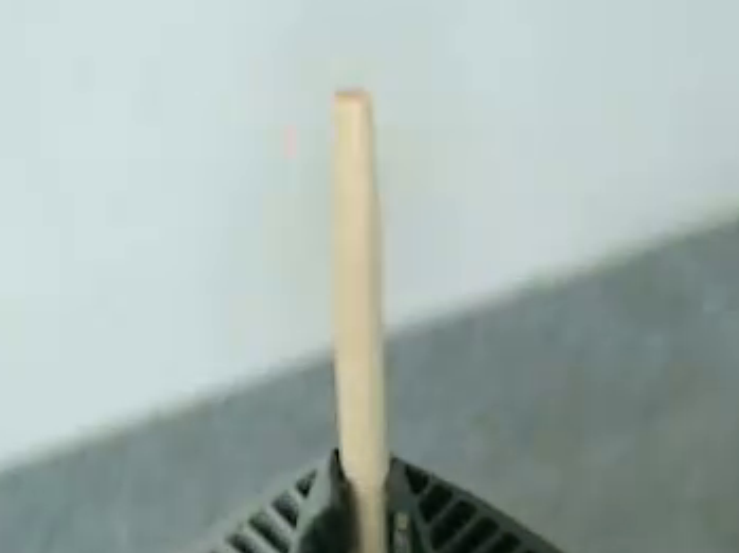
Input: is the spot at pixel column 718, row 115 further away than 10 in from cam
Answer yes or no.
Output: Yes.
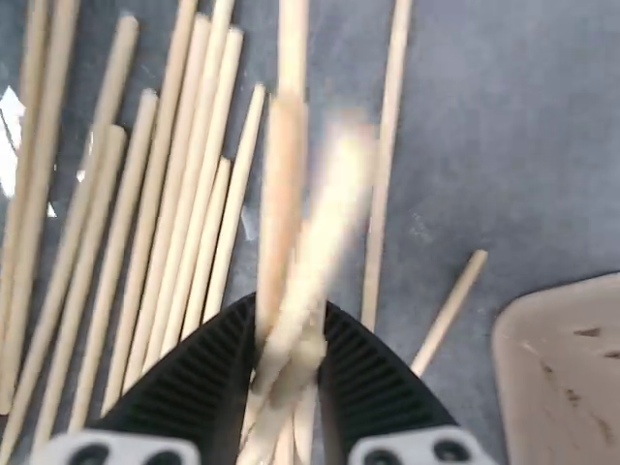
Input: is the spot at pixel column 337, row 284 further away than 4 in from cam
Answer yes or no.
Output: Yes.
